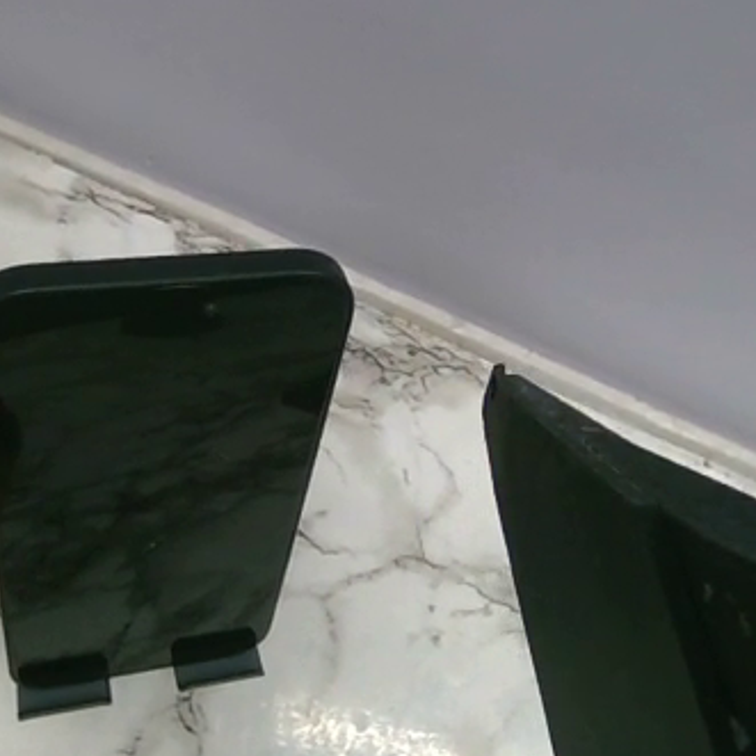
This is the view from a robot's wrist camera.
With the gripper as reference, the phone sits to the left.
